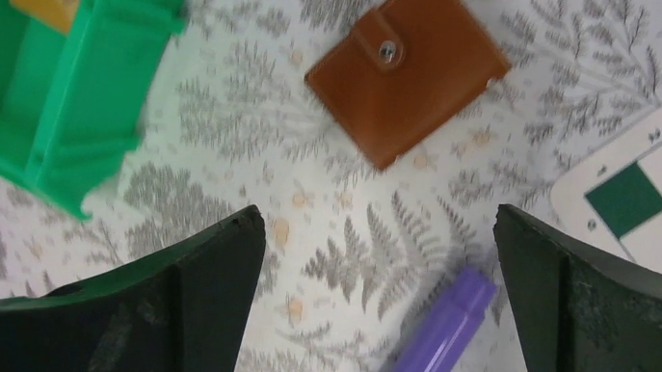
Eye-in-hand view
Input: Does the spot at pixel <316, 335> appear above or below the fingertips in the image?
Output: Below
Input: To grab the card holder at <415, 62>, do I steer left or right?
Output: Right
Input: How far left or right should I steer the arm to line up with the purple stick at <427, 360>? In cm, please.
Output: Right: 3.0 cm
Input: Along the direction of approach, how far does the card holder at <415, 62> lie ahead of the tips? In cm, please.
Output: 12.2 cm
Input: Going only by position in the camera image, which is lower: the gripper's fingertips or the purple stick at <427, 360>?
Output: The purple stick at <427, 360>
